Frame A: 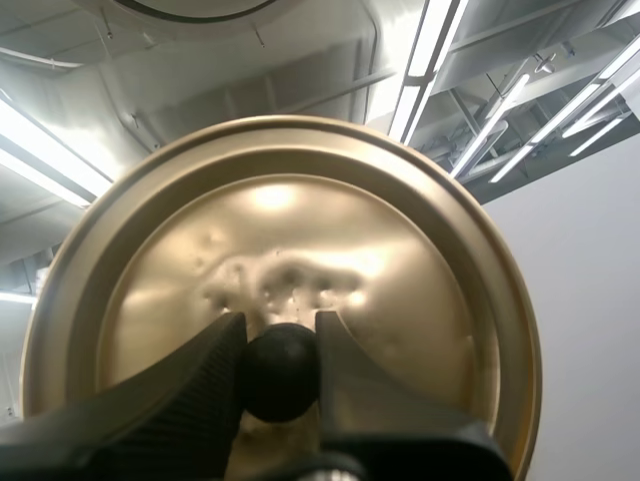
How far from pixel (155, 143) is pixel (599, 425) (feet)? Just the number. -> 7.1
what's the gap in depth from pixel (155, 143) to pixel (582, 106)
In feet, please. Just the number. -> 6.9
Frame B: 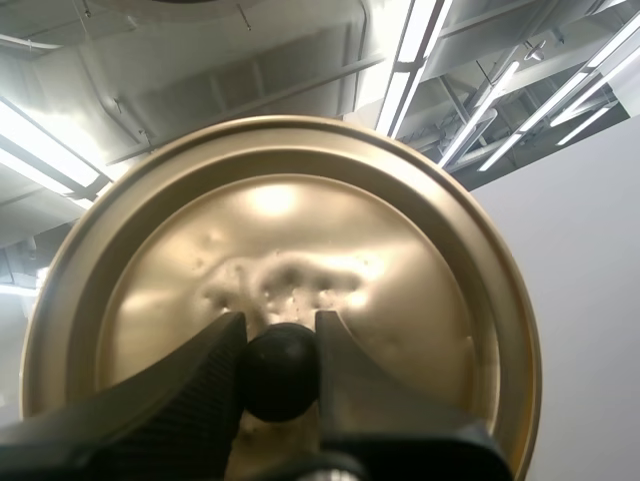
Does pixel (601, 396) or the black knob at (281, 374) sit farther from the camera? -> pixel (601, 396)
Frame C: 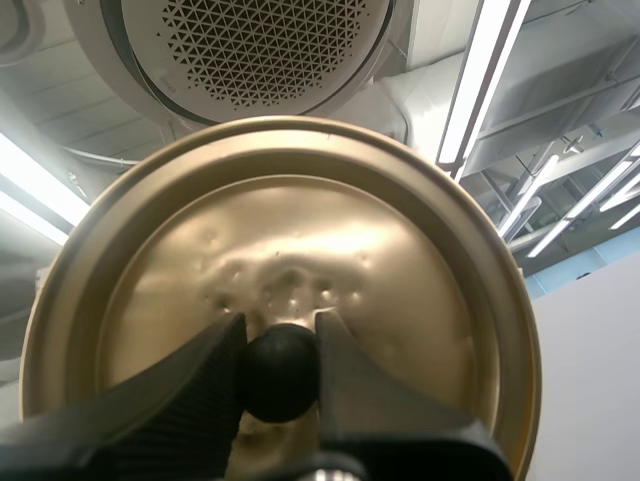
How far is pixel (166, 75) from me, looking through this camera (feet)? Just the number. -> 3.8
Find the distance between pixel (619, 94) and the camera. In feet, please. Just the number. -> 9.2
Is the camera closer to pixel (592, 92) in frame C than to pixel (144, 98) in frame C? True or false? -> False
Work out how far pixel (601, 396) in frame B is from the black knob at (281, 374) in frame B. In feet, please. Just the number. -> 1.8
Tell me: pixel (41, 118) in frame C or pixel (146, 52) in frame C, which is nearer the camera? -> pixel (146, 52) in frame C
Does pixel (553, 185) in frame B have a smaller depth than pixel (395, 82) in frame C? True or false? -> True
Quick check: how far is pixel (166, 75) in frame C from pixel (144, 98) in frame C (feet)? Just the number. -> 0.4
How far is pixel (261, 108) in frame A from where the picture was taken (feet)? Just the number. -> 7.2
